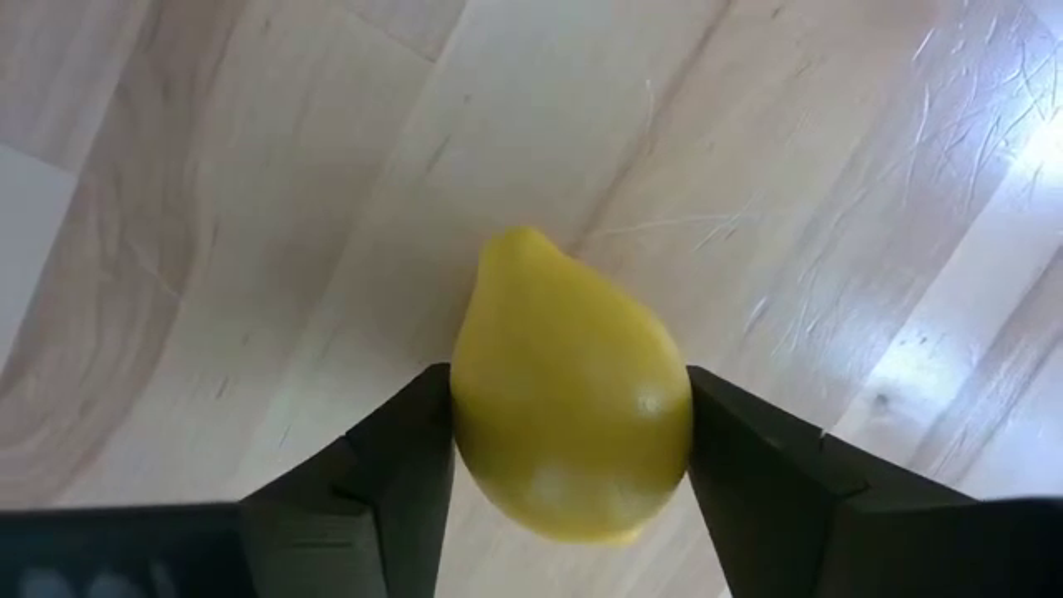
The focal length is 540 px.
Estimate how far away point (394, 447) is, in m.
0.073
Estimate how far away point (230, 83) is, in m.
0.098
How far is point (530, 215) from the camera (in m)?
0.117
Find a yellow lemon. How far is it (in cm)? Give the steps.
Position in the image: (570, 382)
Edges: (461, 330), (678, 481)
Apparent size = sqrt((678 - 461)^2 + (481 - 330)^2) = 264 px
True size: about 4.4 cm
Distance = focal length * true size / apparent size = 540 * 4.4 / 264 = 9.0 cm
